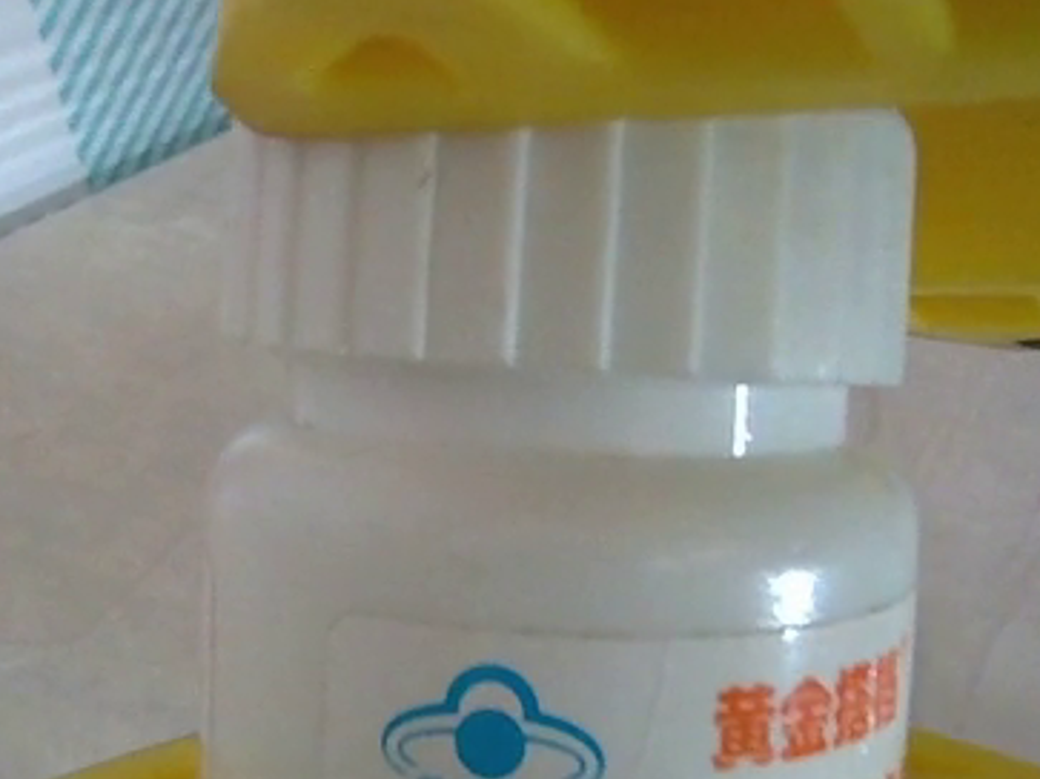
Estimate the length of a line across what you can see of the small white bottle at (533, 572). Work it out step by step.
Real size ≈ 3.8 cm
Opposite edges: (210, 572), (918, 572)
Apparent size = 918 - 210 = 708 px
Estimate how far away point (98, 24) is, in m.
0.398
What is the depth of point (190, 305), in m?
0.378
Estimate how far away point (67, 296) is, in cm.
37.8
